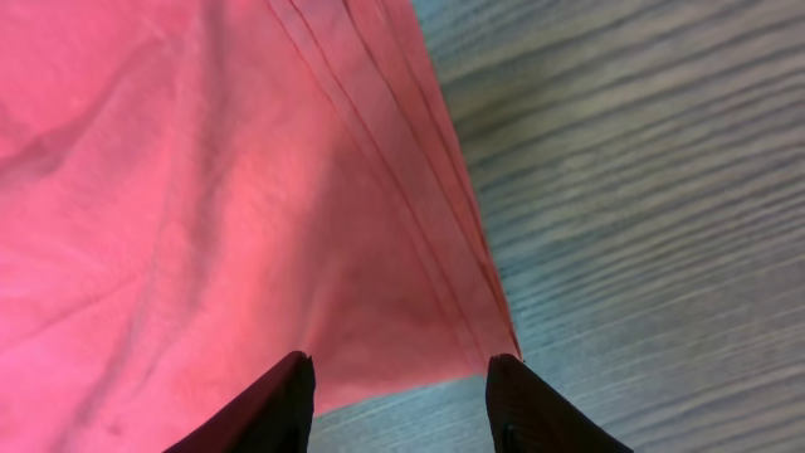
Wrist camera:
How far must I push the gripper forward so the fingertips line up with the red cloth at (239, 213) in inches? 2.6 in
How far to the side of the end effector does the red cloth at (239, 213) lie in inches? left 2.3 in
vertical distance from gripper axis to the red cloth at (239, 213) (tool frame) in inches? up 0.5 in
